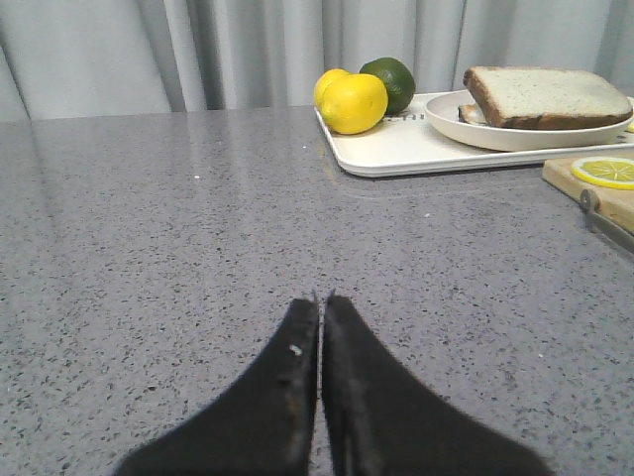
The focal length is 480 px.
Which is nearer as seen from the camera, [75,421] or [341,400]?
[341,400]

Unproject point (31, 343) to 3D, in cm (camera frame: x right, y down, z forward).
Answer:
(-14.1, 6.3, 24.0)

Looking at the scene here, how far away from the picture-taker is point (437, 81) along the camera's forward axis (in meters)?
0.726

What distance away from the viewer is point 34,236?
0.351m

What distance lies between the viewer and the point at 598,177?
35.1 cm

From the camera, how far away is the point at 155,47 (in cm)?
66.6

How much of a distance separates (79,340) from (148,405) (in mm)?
64

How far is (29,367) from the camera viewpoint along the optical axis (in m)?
0.225

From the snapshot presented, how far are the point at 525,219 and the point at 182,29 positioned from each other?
51.6 centimetres

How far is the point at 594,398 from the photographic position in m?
0.193

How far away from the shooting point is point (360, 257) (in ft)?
0.980

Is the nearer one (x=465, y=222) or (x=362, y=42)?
(x=465, y=222)

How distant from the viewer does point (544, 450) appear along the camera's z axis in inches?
6.82

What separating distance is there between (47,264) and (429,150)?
1.133 feet

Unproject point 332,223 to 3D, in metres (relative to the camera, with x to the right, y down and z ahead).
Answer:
(0.010, 0.005, 0.343)

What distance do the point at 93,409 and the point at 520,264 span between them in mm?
231

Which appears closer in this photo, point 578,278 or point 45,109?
point 578,278

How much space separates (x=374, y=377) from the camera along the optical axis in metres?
0.081

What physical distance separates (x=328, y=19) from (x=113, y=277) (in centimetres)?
52.8

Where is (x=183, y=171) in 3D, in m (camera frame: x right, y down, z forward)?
(-0.127, -0.043, 0.462)

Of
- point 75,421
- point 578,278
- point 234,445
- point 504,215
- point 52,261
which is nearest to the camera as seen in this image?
point 234,445

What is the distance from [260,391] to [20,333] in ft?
0.737

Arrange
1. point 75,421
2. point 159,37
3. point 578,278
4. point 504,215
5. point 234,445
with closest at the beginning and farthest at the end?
point 234,445
point 75,421
point 578,278
point 504,215
point 159,37
